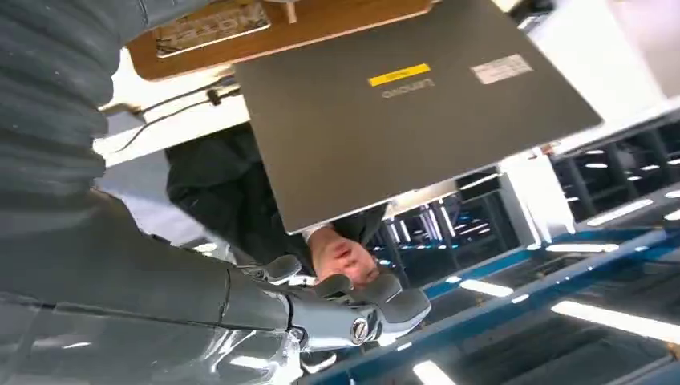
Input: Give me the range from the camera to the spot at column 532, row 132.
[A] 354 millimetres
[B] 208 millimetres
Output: A
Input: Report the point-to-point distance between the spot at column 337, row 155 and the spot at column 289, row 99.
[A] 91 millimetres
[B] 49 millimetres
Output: A
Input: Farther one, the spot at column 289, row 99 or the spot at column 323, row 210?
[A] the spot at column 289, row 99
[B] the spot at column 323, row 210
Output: A
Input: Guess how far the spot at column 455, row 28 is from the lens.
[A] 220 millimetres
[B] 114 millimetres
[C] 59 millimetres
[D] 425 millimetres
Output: D
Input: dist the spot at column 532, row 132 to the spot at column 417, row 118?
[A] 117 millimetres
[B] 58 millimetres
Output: A
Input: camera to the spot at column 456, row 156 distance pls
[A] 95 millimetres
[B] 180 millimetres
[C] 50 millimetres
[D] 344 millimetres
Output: D
